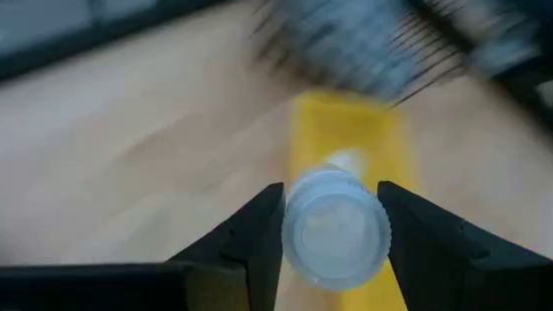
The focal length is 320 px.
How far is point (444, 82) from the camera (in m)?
0.45
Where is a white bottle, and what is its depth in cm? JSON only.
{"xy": [334, 228], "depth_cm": 9.3}
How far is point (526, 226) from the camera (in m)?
0.38
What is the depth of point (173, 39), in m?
0.35
